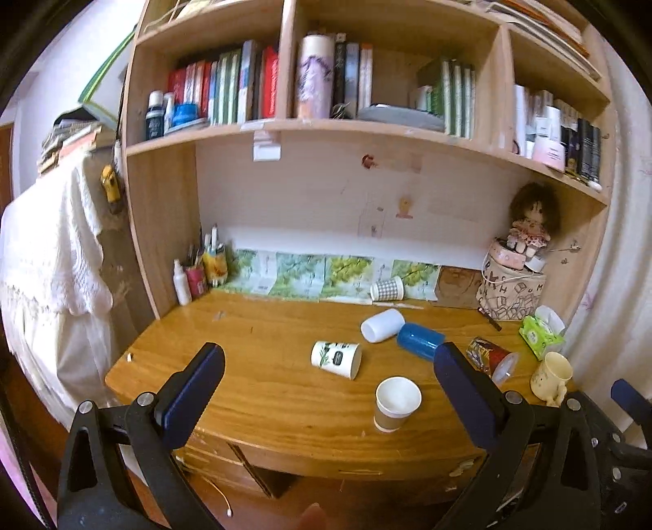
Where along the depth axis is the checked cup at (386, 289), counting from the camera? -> Depth: 68.5 cm.
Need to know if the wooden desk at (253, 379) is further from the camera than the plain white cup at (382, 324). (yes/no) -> No.
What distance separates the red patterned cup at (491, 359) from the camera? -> Estimated at 41.1 cm.
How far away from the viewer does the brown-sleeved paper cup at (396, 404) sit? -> Somewhere near 33.1 cm.
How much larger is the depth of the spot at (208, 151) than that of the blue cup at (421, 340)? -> 14.6 cm more distance.
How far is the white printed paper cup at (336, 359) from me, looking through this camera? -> Depth: 43.7 cm.
